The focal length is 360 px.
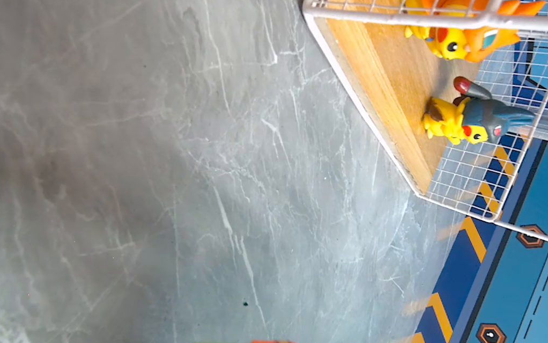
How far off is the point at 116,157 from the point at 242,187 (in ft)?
0.241

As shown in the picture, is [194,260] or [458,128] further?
[458,128]

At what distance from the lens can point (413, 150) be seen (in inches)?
13.21

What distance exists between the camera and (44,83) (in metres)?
0.104

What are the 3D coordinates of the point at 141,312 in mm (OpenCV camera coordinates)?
(-61, 60, 161)

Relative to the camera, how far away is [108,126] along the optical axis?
0.405 feet

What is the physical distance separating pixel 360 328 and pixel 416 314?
0.279 m

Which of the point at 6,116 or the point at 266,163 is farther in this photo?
the point at 266,163

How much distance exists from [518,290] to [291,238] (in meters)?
0.670

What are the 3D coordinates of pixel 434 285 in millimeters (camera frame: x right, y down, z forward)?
(297, 200, 700)

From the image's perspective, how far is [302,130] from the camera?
215mm

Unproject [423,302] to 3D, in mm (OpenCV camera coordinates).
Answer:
(266, 220, 670)

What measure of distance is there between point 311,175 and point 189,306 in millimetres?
107

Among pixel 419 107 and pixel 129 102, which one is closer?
pixel 129 102

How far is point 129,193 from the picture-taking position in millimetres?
138

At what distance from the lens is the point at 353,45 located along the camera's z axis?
20.6 cm

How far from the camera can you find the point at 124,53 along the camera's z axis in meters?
0.120

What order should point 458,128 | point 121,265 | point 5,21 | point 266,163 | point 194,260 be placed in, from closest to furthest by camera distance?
point 5,21 → point 121,265 → point 194,260 → point 266,163 → point 458,128

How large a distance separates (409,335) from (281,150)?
590 millimetres

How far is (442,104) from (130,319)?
0.943ft

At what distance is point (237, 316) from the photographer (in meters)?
0.223

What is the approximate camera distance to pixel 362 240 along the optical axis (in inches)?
13.59

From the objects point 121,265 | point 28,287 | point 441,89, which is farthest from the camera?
point 441,89
